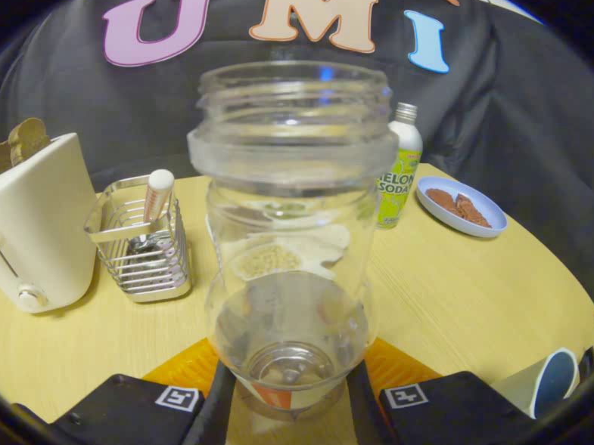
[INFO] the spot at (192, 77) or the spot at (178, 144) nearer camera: The spot at (192, 77)
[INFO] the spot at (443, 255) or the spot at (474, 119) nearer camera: The spot at (443, 255)
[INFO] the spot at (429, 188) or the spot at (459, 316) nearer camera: The spot at (459, 316)
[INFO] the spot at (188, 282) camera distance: 7.8 in
